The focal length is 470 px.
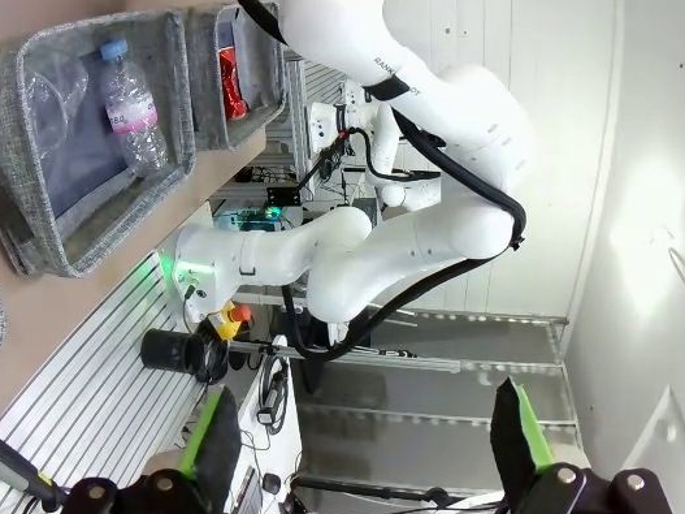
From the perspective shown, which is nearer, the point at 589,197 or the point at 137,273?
the point at 137,273

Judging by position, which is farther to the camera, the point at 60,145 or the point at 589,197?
the point at 589,197

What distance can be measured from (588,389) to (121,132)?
11.481ft

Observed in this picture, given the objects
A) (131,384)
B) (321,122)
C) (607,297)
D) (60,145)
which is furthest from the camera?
(607,297)

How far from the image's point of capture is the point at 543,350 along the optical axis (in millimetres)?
3654

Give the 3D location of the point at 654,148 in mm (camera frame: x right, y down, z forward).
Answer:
(1825, -653, 2299)

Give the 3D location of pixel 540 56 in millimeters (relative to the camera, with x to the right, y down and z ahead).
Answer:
(1400, -1436, 2957)

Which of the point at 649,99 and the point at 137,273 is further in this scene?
the point at 649,99

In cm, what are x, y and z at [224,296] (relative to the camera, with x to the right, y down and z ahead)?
(-25.2, 8.2, 98.1)

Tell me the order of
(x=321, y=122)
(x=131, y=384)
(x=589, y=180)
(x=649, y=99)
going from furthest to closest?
(x=589, y=180) → (x=649, y=99) → (x=321, y=122) → (x=131, y=384)

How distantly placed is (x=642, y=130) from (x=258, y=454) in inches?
110.26

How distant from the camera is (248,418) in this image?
3.620 feet

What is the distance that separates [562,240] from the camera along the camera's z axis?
3.55m

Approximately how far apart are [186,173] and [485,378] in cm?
333.3

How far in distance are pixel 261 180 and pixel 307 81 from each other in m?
0.55

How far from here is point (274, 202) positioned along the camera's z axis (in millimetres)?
2186

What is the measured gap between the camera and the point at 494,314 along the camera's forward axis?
4.05 meters

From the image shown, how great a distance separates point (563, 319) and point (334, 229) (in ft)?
11.73

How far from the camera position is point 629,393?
239.2cm

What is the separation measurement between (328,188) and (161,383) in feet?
5.74

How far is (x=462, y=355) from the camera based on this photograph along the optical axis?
369.5 centimetres

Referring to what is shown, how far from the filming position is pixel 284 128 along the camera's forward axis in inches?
76.90

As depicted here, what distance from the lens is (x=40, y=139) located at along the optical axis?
39.5 centimetres
